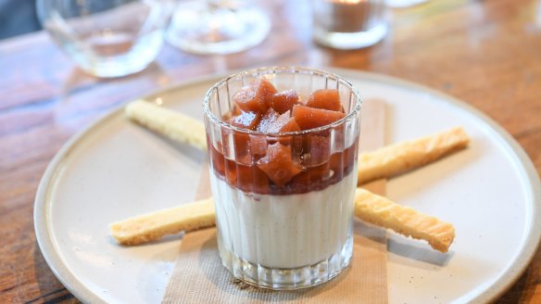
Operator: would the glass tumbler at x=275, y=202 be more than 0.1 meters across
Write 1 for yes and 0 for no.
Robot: 0
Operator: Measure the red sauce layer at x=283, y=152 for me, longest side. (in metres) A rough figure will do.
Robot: Looks like 0.07 meters.
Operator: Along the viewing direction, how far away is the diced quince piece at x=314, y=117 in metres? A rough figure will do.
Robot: It's about 0.46 meters away.
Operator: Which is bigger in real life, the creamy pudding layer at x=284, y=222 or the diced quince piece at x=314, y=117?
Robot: The creamy pudding layer, by longest dimension.
